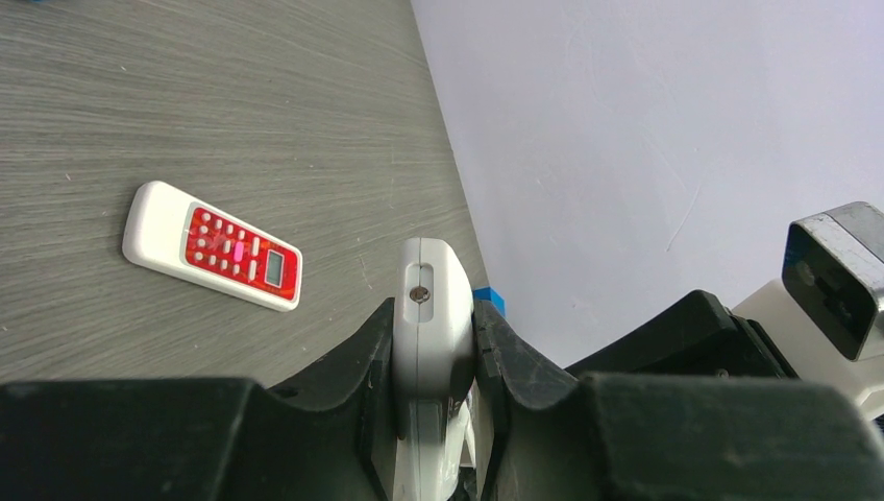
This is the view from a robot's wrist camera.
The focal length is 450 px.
What does the white remote @ (189,240) measure lengthwise, in inches? Round it. Return JSON.
=> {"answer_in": 5}
